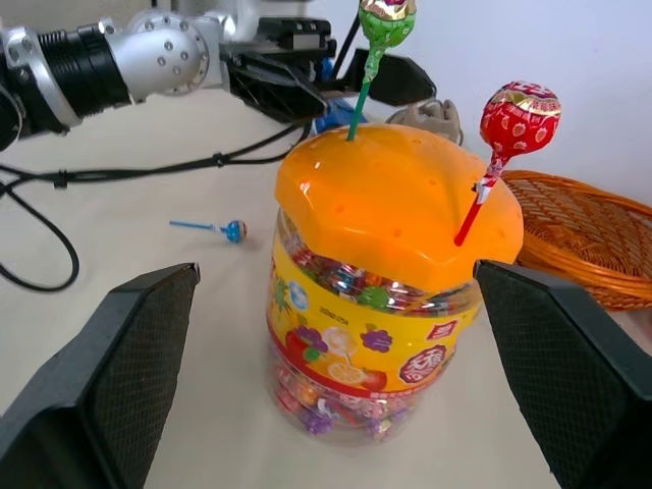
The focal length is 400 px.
From the lens, the spot at (x=401, y=66) is about 24.1 centimeters away.
Comparing the spot at (x=542, y=339) and the spot at (x=509, y=136), the smaller distance from the camera belongs to the spot at (x=542, y=339).
The distance between the lens and the spot at (x=391, y=419) is 29.1 centimeters.
In the depth comparison of the spot at (x=515, y=317) and the spot at (x=138, y=95), the closer one is the spot at (x=515, y=317).
In camera coordinates, the spot at (x=328, y=447) has a depth of 30.0 centimeters.
